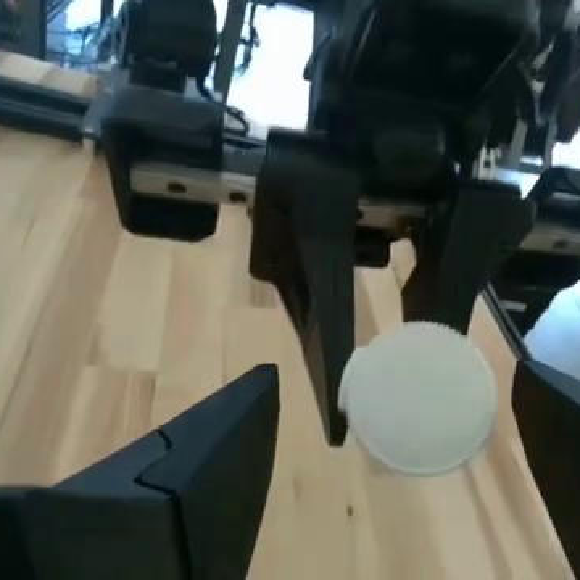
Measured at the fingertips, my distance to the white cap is 2 cm.
